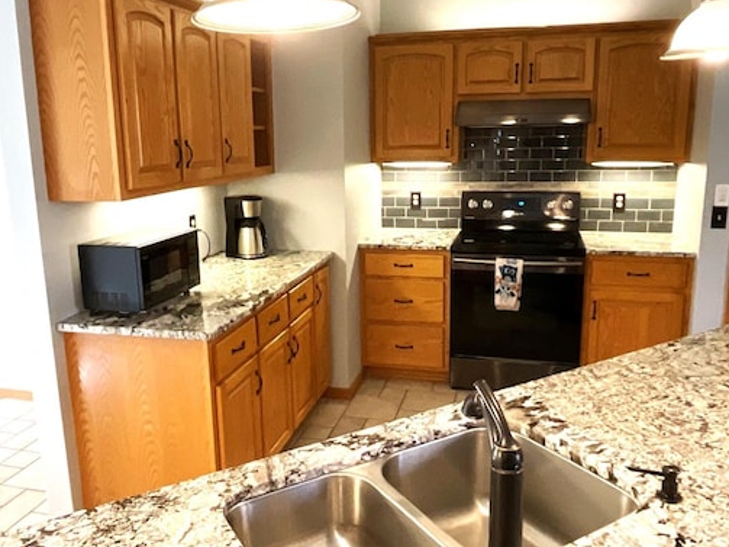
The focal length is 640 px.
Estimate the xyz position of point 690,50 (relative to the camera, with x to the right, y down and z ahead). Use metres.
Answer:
(0.88, -0.60, 1.72)

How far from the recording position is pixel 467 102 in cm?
399

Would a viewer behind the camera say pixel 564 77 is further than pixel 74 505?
Yes

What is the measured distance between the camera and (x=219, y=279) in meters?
3.11

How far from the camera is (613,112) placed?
387cm

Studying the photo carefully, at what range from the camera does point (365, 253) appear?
4.05m

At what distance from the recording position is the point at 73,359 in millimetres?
2447

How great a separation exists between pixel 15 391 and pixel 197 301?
204cm

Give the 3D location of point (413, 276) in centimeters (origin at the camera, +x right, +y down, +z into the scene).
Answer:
(31, 2, 403)

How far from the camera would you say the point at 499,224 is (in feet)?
14.3

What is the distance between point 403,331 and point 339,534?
2.76 m

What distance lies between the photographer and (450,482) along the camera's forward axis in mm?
1562

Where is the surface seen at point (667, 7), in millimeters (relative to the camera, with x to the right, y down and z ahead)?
(1894, -1660, 3985)

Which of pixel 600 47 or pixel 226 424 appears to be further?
pixel 600 47

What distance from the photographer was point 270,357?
2.94 meters

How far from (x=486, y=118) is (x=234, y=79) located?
158cm

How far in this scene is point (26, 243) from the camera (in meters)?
2.29

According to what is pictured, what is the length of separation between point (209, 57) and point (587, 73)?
228cm

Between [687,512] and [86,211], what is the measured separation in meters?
2.29

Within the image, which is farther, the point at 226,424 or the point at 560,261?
the point at 560,261

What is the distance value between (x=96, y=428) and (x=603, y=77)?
3350mm

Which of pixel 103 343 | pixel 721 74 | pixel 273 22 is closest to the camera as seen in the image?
pixel 273 22

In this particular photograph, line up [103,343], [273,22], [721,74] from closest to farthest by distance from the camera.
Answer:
[273,22]
[103,343]
[721,74]
